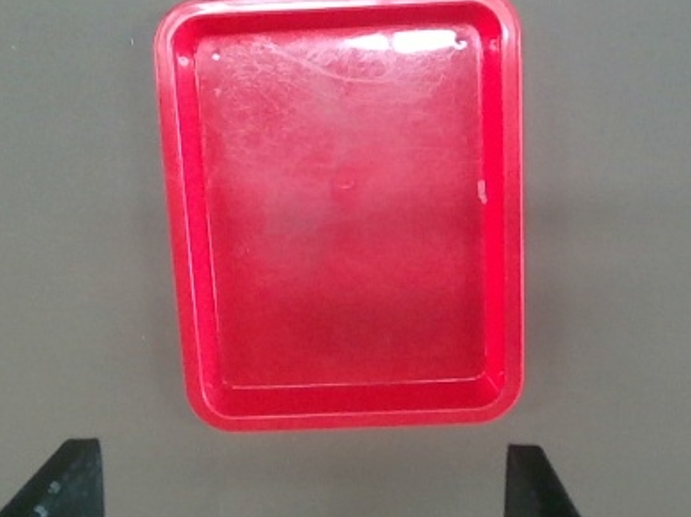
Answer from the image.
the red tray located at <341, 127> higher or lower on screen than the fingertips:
higher
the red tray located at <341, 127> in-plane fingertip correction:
right 3 mm / up 80 mm
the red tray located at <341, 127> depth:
532 mm
